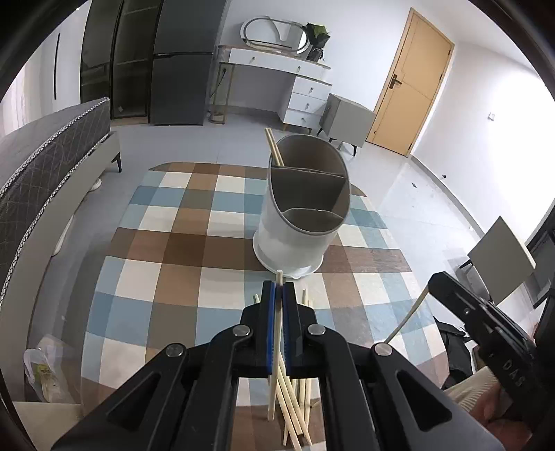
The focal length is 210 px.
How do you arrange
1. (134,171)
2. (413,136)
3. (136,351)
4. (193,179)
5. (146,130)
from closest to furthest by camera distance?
(136,351), (193,179), (134,171), (146,130), (413,136)

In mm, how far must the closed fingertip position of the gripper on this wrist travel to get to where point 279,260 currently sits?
162

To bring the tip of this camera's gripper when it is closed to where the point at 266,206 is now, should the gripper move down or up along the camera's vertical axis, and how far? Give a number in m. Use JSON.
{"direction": "up", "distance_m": 0.072}

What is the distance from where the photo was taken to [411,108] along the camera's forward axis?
207.6cm

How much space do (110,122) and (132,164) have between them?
0.961 meters

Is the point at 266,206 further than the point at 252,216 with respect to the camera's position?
No

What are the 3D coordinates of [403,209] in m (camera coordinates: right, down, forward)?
(0.925, -0.201, 1.367)

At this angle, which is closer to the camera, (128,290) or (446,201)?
(128,290)

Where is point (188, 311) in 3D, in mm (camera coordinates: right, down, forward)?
(-114, 96, 249)

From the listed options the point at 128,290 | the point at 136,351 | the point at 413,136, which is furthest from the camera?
the point at 413,136

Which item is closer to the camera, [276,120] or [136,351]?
[136,351]

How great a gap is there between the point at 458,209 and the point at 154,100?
3.375 m

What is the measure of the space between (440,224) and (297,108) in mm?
1596

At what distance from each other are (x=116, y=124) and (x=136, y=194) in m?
1.793

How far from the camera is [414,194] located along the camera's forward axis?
5.454 ft

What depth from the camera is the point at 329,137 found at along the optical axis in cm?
185.6

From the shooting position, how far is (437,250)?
113.7 centimetres

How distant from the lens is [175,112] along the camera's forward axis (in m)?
1.403

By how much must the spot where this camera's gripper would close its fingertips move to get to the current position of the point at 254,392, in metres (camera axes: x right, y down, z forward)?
(-0.025, 0.145, 0.068)

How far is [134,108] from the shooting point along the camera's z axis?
1.325m

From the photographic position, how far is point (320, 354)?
0.217 feet

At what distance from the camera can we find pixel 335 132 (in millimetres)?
1656

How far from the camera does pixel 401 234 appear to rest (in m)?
1.126

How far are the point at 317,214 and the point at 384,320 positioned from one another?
213 mm

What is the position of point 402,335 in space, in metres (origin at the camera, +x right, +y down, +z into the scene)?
(0.211, 0.166, 0.288)

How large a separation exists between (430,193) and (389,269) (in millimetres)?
2155

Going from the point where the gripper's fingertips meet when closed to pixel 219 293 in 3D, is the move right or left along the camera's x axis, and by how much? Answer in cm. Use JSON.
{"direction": "left", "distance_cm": 7.8}
